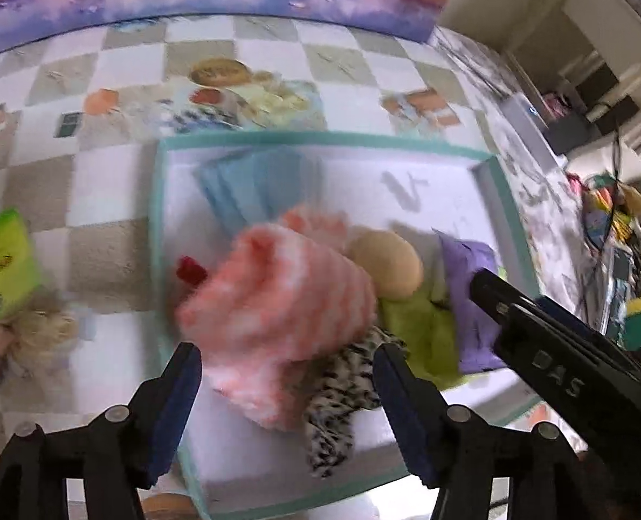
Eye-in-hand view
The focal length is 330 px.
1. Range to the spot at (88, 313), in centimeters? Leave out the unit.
16.4
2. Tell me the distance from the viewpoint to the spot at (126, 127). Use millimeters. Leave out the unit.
203
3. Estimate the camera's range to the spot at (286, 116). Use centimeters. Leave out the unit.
24.7
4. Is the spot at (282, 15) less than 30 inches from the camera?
yep
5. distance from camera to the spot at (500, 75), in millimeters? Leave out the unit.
411
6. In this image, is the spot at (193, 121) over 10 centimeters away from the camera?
yep
